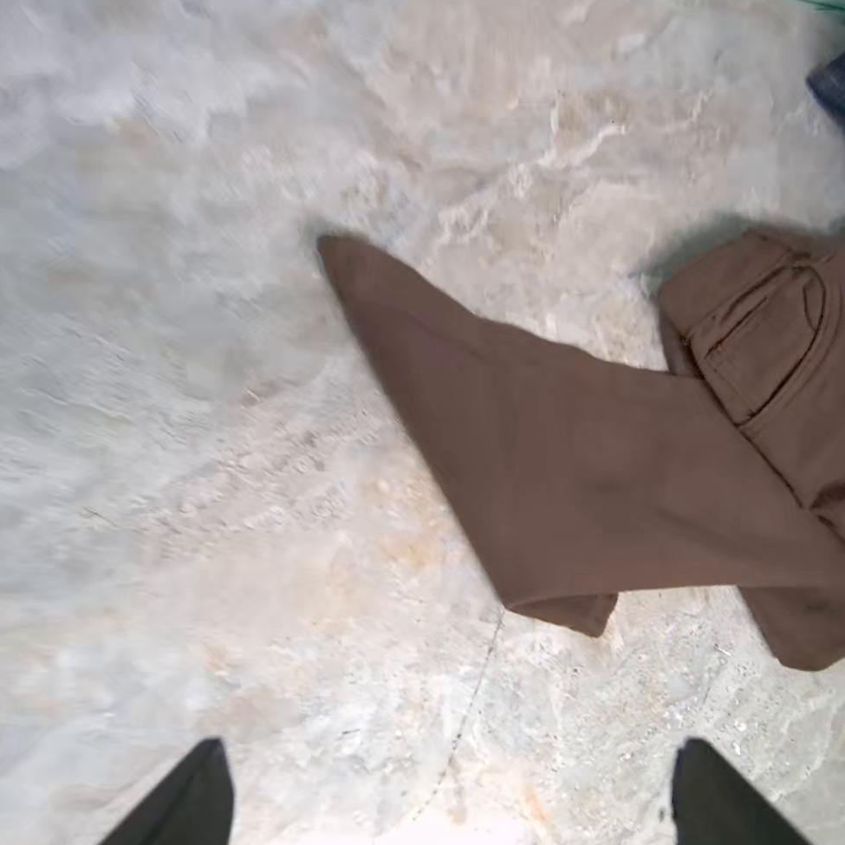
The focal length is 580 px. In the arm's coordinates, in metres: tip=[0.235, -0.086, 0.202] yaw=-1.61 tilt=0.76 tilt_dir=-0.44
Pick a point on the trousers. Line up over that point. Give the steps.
Trousers: at (802, 452)
Spot straight below the gripper: (295, 639)
Offset right in the image ~ 0.302 m
Offset up in the image ~ 0.098 m
Image right, in the arm's axes = (cos(yaw), sin(yaw)) = (cos(-1.61), sin(-1.61)) = (-0.039, -0.999)
Image up, in the arm's axes = (-sin(yaw), cos(yaw)) = (0.999, -0.039)
Move = offset right * image right + offset up * image up = 0.302 * (-0.039, -0.999) + 0.098 * (0.999, -0.039) = (0.086, -0.306) m
Goal = tip + move = (0.235, -0.086) + (0.086, -0.306) = (0.321, -0.392) m
Length of the move = sqrt(0.086**2 + (-0.306)**2) = 0.318 m
Lined up before moving (within 0.02 m)? 0.318 >= 0.02, so no
